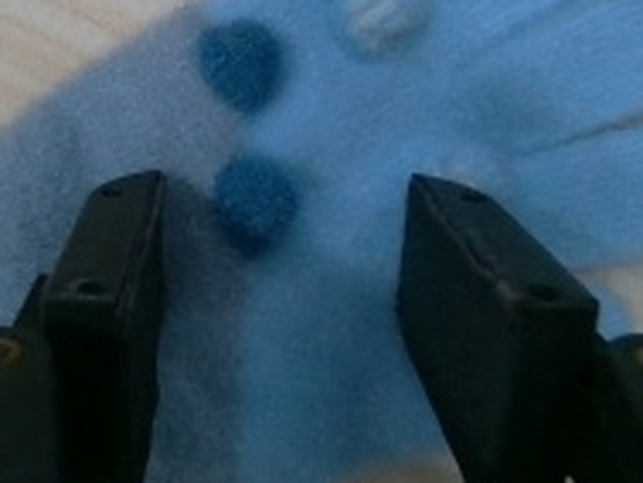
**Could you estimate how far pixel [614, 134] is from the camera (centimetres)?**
12 cm

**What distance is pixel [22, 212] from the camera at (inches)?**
3 in

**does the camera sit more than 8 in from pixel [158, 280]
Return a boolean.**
false

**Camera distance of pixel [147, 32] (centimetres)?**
11 cm

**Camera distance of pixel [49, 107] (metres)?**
0.11 m

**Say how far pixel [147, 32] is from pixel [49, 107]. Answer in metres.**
0.02 m

